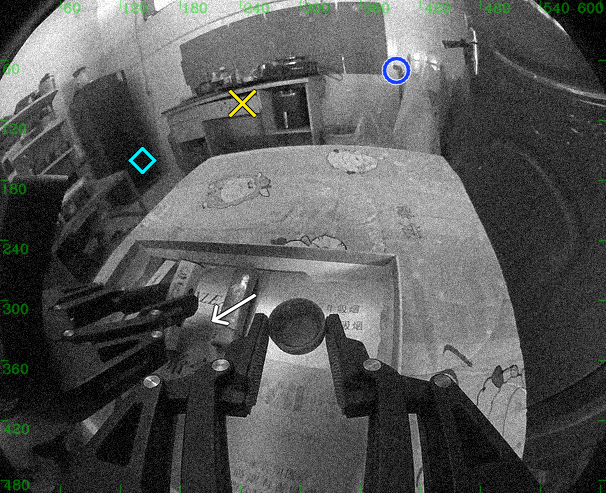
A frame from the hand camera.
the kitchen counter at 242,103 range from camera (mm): 1270
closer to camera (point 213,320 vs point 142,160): point 213,320
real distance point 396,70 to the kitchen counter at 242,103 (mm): 1172
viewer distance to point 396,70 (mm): 1207
